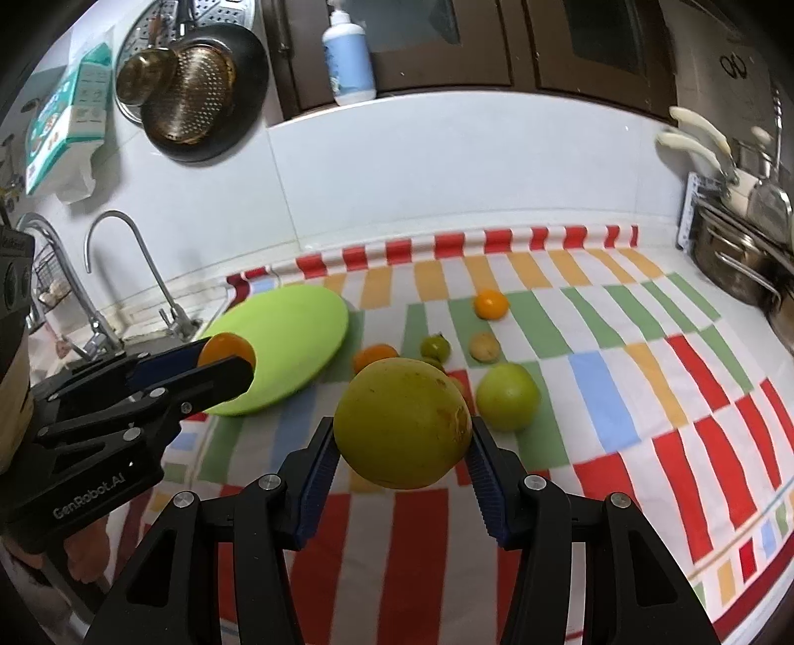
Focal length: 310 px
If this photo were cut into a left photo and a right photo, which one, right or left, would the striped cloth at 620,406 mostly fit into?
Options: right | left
right
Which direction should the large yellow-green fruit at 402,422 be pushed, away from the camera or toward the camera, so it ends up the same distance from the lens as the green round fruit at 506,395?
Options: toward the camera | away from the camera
away from the camera
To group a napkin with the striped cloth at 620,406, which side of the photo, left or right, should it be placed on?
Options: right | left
right
